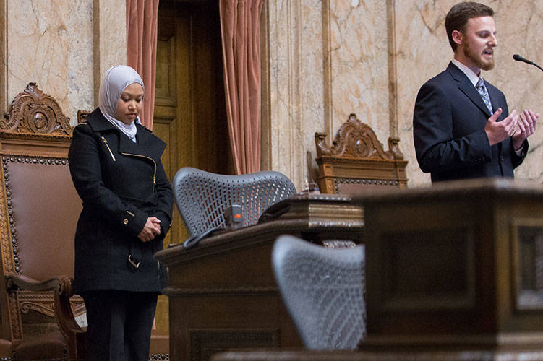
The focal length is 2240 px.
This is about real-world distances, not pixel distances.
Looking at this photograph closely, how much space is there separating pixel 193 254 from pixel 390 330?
352cm

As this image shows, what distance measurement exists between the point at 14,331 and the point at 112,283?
1948 mm

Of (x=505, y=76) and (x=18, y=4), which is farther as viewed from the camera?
(x=505, y=76)

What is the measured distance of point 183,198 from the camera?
7.77 metres

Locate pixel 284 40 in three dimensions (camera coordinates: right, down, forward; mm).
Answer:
(80, -863, 13783)

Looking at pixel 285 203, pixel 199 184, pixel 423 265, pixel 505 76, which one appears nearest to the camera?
pixel 423 265

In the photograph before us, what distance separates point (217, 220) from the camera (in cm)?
791

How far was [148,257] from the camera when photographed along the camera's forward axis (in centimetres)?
904

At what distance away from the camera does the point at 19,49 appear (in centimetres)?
1205

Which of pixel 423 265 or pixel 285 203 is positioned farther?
pixel 285 203

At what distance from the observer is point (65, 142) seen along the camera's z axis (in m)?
11.8

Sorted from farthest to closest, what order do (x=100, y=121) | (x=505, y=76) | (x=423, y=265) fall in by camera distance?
(x=505, y=76), (x=100, y=121), (x=423, y=265)

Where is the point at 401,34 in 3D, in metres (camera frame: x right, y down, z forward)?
(0.85, -0.95, 14.62)

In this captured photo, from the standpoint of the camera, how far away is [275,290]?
6494 mm

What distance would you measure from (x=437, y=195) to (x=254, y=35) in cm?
1031

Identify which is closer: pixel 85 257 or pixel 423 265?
pixel 423 265

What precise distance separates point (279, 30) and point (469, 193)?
10503mm

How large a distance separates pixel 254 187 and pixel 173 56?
626 centimetres

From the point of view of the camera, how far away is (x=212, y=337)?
6.86 m

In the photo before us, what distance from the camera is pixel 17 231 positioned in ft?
36.8

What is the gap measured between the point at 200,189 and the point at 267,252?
4.57 ft

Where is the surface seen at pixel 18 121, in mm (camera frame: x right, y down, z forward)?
(-1314, -306, 11629)

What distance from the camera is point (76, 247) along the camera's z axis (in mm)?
9108
